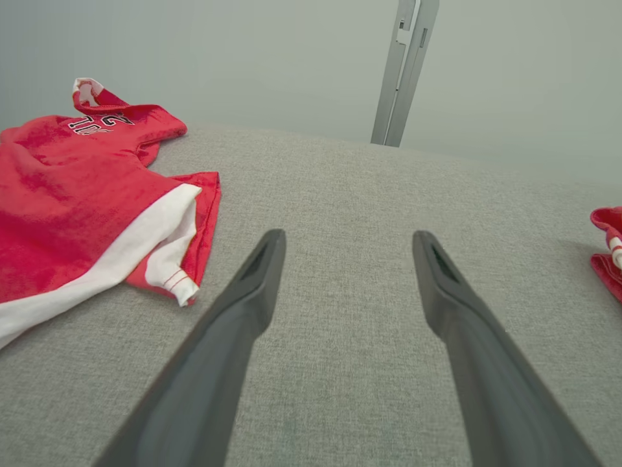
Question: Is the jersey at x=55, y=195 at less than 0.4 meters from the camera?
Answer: yes

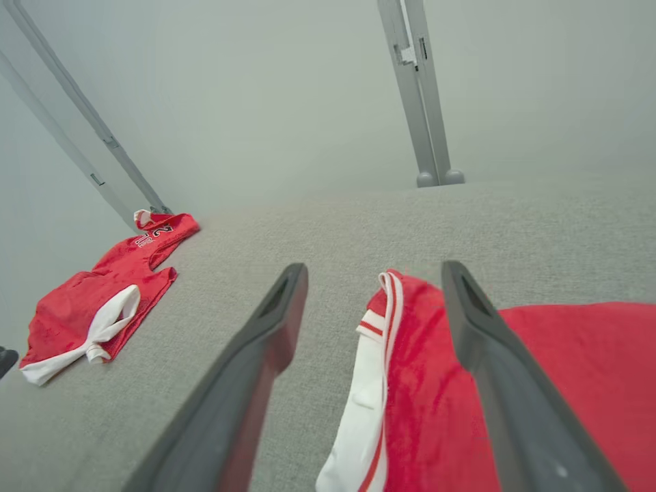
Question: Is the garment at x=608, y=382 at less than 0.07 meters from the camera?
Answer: no

